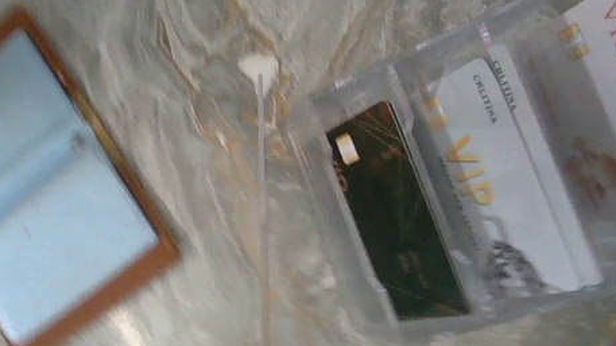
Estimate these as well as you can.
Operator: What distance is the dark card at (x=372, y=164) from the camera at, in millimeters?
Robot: 205 mm
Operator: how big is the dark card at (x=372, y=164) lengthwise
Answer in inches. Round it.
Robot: 3 in
